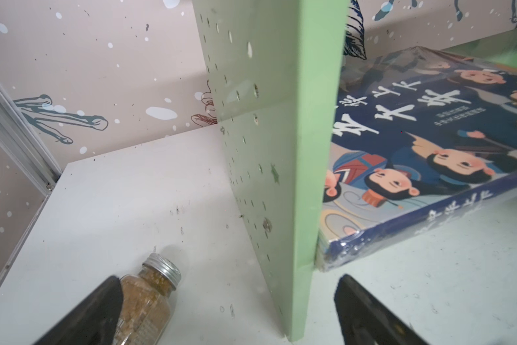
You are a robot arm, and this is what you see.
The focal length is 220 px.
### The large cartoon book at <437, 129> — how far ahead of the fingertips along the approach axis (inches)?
3.0 in

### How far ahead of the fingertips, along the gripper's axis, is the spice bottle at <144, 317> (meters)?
0.053 m

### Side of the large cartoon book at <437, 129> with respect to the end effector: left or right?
right

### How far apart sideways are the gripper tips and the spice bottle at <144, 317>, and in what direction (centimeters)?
left 7.0 cm

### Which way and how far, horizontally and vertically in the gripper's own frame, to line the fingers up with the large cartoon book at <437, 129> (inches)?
right 5.6 in and up 1.5 in

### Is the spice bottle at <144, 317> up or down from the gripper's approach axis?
down

